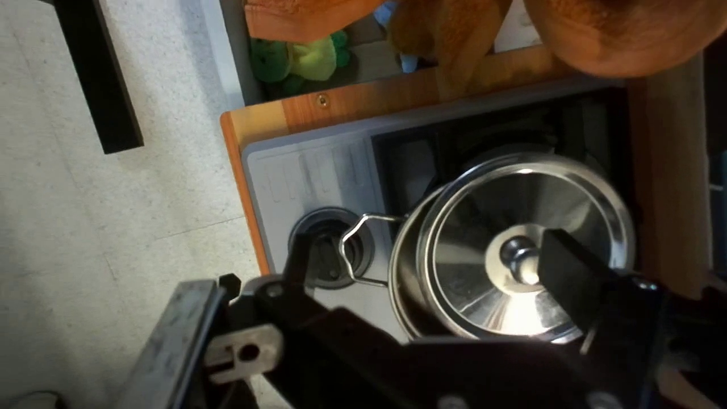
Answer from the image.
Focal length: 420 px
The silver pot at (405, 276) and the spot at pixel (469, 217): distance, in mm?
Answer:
42 millimeters
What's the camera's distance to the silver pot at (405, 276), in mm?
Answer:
200 millimeters
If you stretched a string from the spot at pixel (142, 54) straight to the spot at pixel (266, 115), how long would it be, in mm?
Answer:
636 millimeters
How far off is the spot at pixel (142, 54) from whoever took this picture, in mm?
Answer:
737 millimeters
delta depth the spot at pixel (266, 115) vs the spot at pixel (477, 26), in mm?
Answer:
31 millimeters
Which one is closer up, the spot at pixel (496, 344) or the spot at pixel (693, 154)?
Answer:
the spot at pixel (496, 344)
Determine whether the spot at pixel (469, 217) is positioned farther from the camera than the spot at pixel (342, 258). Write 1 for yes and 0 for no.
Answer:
0
